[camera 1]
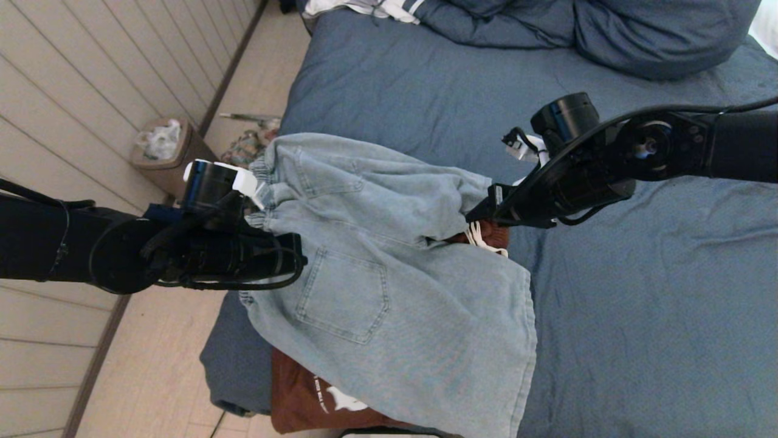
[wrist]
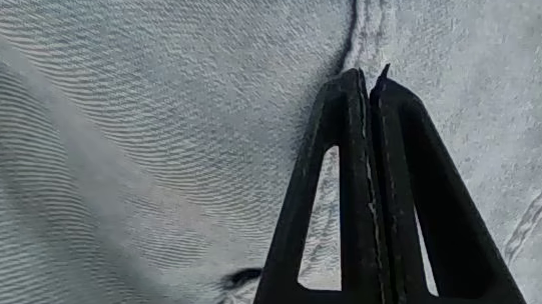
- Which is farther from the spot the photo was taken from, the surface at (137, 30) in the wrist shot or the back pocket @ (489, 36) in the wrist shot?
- The back pocket @ (489, 36) in the wrist shot
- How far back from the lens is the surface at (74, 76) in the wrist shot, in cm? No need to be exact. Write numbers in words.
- Thirteen centimetres
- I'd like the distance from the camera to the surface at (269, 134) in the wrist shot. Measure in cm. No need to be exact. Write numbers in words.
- Sixteen centimetres
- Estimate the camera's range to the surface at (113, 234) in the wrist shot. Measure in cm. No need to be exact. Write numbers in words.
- Seventeen centimetres
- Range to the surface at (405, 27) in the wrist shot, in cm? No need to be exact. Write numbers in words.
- Seventeen centimetres
